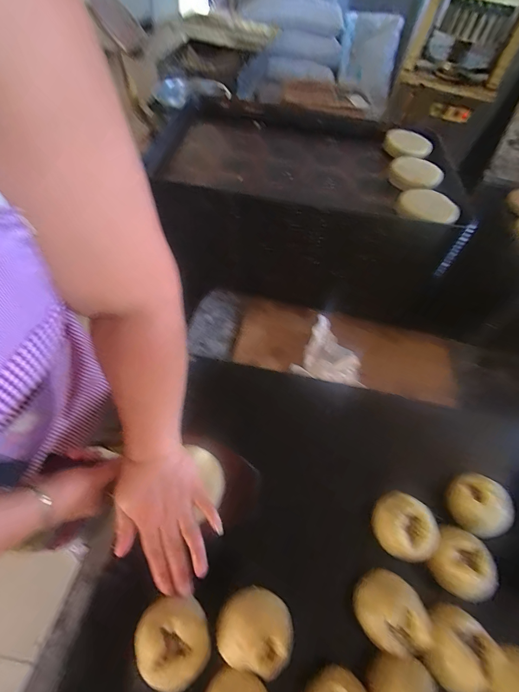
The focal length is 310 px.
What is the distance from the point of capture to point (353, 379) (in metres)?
0.570

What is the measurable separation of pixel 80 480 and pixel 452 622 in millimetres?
479

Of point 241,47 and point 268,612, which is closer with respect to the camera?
point 268,612

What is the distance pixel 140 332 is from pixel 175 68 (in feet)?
5.431

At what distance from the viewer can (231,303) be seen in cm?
68.5

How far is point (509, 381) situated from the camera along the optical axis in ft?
2.065

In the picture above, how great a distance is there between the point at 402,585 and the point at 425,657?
0.070m

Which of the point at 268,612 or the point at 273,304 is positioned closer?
the point at 268,612

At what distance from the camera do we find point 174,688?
1.064 feet

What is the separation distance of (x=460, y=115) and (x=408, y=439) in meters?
1.944

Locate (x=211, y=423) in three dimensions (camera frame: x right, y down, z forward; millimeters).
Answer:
(-94, 150, 609)

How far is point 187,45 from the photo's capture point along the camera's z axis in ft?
5.617

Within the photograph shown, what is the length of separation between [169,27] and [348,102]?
1.081 meters

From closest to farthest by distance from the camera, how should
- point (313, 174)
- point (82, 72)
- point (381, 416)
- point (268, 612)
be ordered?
point (82, 72) < point (268, 612) < point (381, 416) < point (313, 174)

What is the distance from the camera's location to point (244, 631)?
1.092ft

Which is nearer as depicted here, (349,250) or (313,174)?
(349,250)

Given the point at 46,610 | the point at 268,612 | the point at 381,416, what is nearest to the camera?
the point at 268,612

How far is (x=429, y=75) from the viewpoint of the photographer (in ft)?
5.568

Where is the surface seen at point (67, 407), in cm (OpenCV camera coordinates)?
(-32.4, 10.5, 52.9)

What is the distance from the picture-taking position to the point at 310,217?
1.732 ft

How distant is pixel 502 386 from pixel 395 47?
96.61 inches

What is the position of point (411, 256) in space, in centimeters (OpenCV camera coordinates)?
(28.7, -16.9, 59.1)

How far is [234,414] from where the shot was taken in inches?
23.80
